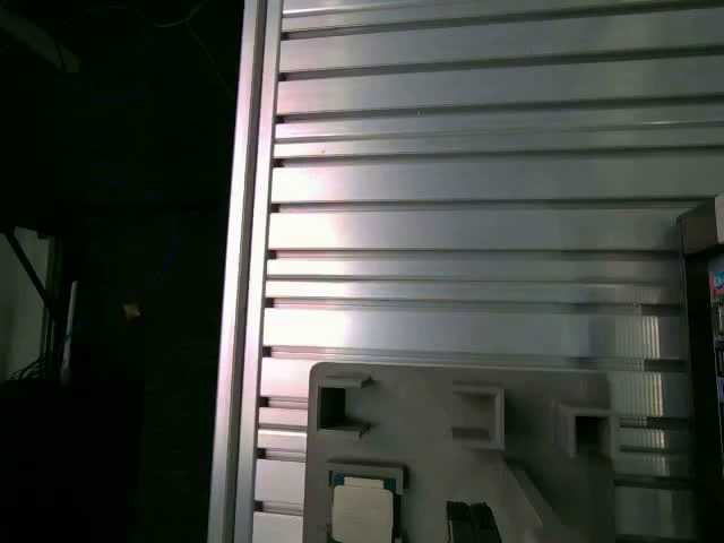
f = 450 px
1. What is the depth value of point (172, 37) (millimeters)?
1314 mm
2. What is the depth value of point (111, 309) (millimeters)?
1272 mm
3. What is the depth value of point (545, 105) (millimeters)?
315 mm
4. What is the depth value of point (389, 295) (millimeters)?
321 mm
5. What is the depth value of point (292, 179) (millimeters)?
333 mm
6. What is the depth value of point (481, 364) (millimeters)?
308 mm
